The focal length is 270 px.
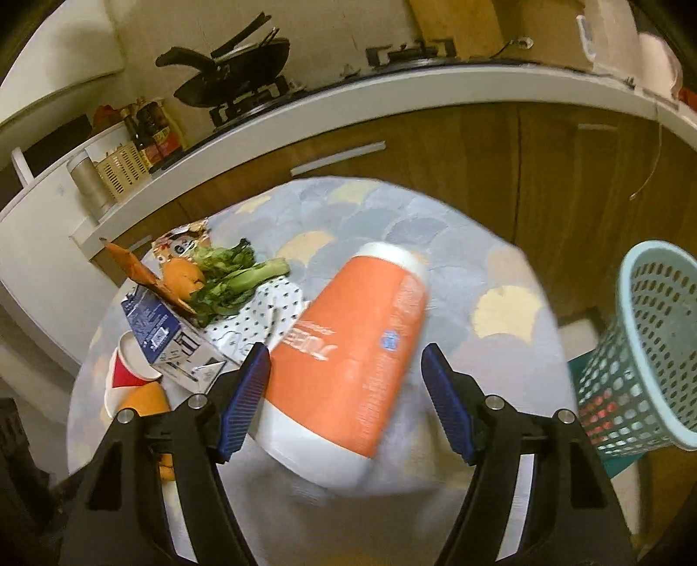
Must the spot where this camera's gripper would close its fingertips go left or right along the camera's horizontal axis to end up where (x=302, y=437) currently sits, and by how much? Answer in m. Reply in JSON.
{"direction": "left", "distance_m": 0.018}

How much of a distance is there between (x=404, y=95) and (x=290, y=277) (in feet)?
0.91

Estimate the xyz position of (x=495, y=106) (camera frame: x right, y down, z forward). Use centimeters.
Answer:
(21.7, -26.1, 28.5)

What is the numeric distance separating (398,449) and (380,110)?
36.5cm

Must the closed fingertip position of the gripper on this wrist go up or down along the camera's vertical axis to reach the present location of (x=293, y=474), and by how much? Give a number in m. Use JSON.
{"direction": "down", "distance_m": 0.070}

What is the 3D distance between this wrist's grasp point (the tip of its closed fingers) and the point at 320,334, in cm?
2.5

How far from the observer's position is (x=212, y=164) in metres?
0.34

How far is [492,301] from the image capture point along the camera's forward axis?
157mm

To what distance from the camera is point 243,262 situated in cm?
24.0

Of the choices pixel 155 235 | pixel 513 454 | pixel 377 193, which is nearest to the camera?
pixel 513 454

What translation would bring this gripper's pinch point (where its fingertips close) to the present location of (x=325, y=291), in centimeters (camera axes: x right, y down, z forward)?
(-1.2, -3.2, 0.7)

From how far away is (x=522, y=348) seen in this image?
13.1 cm

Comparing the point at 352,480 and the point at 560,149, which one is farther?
the point at 560,149

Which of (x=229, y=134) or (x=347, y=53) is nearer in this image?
(x=229, y=134)

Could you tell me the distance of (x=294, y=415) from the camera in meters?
0.09

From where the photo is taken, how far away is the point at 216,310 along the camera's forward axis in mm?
202

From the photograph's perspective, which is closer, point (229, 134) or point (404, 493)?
point (404, 493)

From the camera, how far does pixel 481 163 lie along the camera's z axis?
0.36 metres

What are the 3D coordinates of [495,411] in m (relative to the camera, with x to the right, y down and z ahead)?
(0.045, 0.039, 0.066)

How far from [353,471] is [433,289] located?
12.7 centimetres

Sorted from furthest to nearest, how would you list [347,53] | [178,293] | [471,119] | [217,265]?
[347,53] > [471,119] > [217,265] > [178,293]

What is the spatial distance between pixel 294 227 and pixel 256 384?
0.679 ft

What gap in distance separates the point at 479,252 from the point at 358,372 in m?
0.14

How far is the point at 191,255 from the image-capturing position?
0.859 ft

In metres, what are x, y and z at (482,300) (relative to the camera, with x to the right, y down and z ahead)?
(0.088, 0.011, 0.160)

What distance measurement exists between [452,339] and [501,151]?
0.36 m

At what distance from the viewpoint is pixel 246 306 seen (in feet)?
0.69
